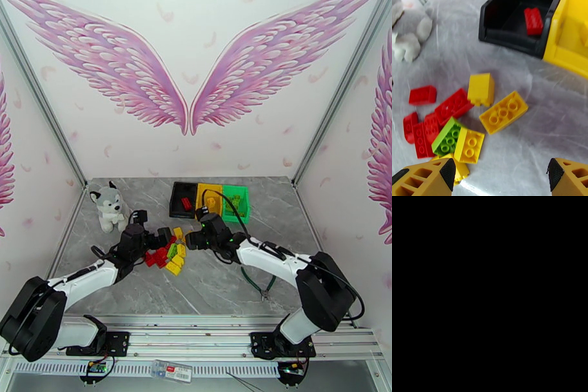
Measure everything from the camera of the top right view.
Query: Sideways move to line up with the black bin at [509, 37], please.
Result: Right 0.013 meters.
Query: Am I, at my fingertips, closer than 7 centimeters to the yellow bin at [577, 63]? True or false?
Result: False.
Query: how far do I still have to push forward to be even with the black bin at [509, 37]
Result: Approx. 0.166 meters.
